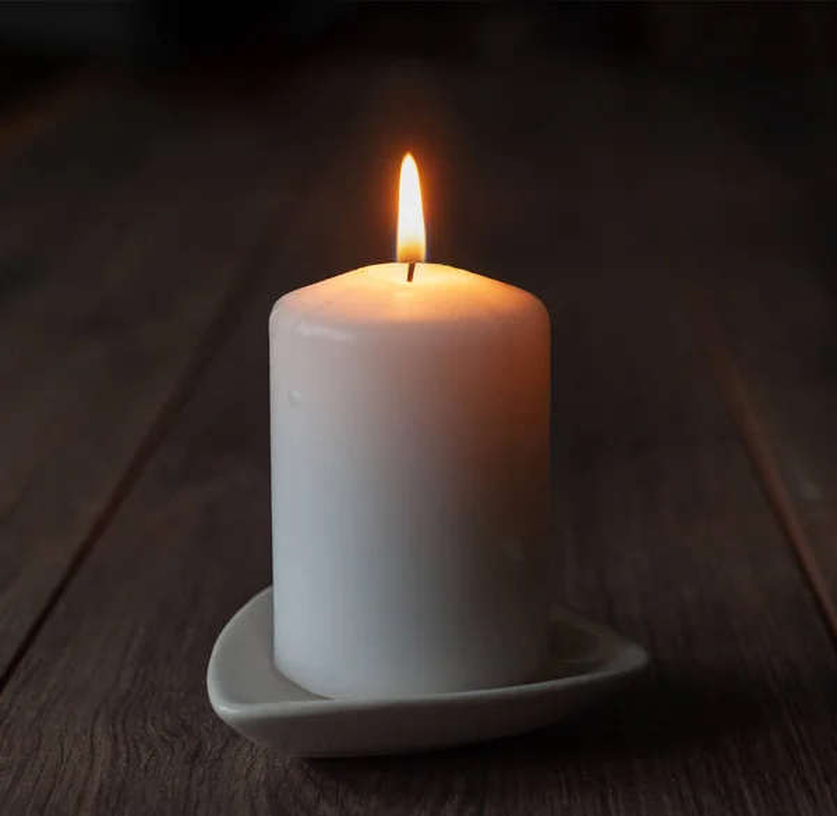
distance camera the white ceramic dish Approximately 0.513 m.
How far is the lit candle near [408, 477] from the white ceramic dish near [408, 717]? Approximately 0.058 m.
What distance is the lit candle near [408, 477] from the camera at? Approximately 0.531 m.
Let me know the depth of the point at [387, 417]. Approximately 0.529 m.
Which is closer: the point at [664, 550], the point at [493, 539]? The point at [493, 539].
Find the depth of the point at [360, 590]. Approximately 0.539 m.
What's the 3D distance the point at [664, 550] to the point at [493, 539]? Approximately 0.158 m.
